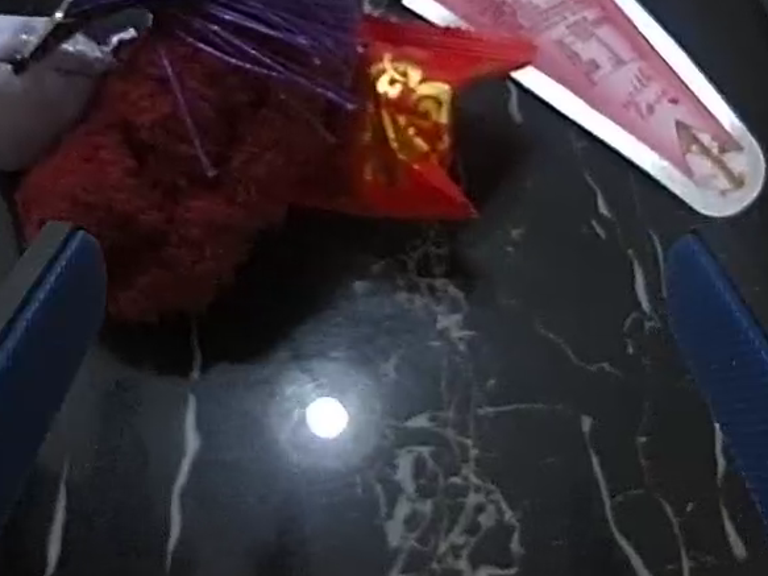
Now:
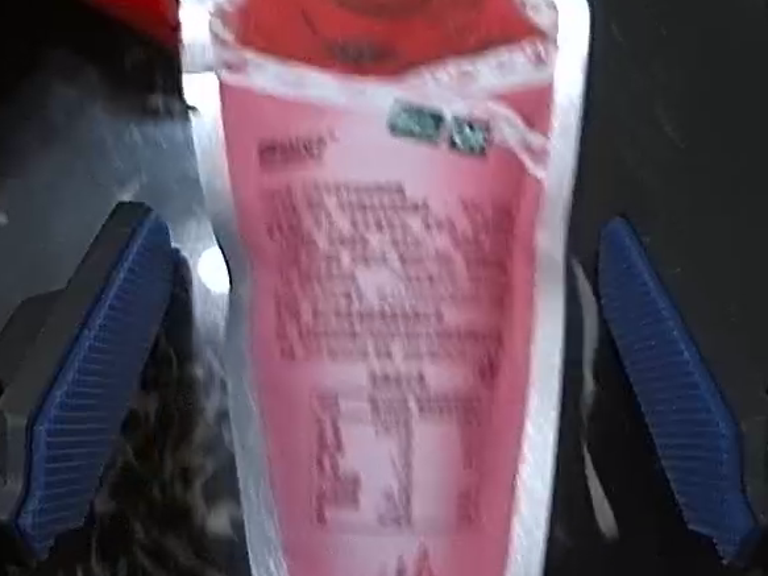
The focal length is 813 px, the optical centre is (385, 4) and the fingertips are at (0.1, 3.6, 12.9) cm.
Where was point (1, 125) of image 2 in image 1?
[281, 317]
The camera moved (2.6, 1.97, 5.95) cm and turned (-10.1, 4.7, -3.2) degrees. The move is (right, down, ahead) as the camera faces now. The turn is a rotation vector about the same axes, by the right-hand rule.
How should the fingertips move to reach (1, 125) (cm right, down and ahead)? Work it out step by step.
In image 1: (281, 317)
Lens distortion: too large to triangulate
Estimated depth ≈ 13.8 cm
Right of the camera ≈ -7.1 cm
Down from the camera ≈ 2.3 cm
From the fingertips = (right, down, depth) - fingertips = (-7.1, 2.3, 13.8) - (0.1, 3.6, 12.9) = (-7.2, -1.3, 0.9) cm
Between the fingers? no
